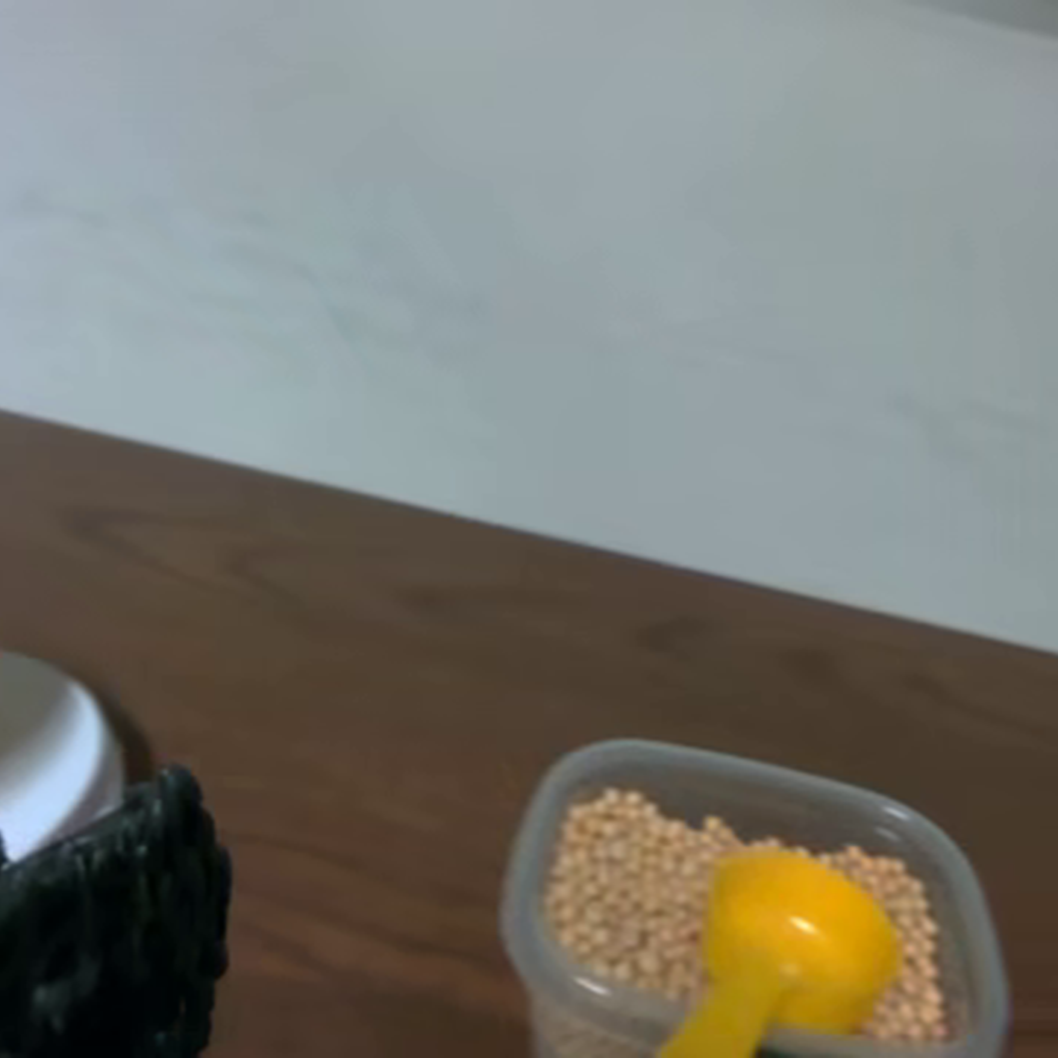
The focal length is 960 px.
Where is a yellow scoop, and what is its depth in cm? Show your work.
Location: (797, 930)
Opposite edges: (706, 948), (874, 999)
Size in pixels = √((874 − 706)² + (999 − 948)²) = 176 px
Physical size ≈ 5.4 cm
Depth = focal length × physical size / size in pixels = 960 × 5.4 / 176 = 29.5 cm
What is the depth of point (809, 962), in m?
0.296
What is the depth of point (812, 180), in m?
0.547
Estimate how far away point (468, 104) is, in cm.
53.5
